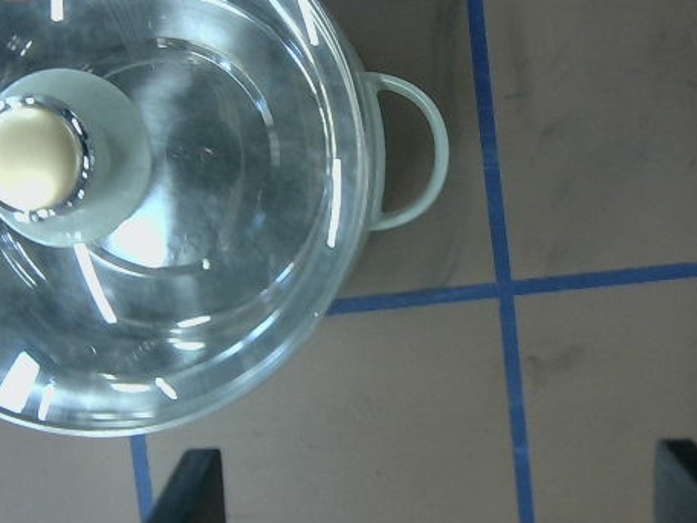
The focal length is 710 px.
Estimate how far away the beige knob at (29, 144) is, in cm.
25.3
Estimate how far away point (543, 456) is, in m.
0.449
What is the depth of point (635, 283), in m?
0.442
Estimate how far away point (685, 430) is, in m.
0.447
